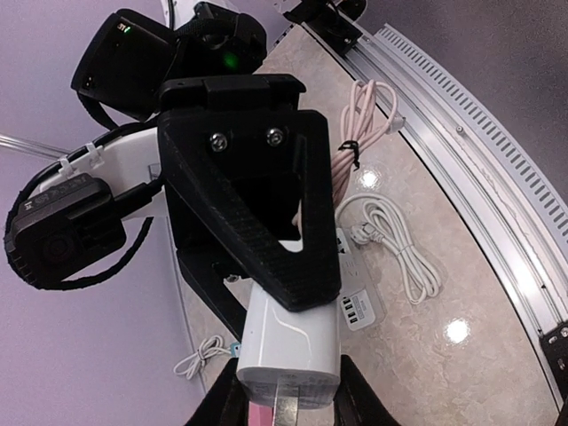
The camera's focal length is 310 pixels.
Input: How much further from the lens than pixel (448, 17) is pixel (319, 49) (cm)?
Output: 21.4
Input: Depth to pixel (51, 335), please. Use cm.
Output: 54.3
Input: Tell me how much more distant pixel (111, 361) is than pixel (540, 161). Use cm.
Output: 30.2
